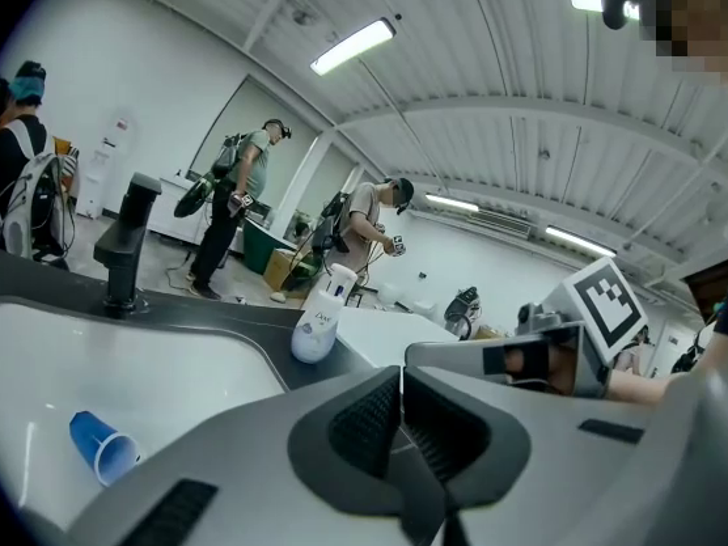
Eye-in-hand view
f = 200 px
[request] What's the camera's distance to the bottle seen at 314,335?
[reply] 28.2 centimetres
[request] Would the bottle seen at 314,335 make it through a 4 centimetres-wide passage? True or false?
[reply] false
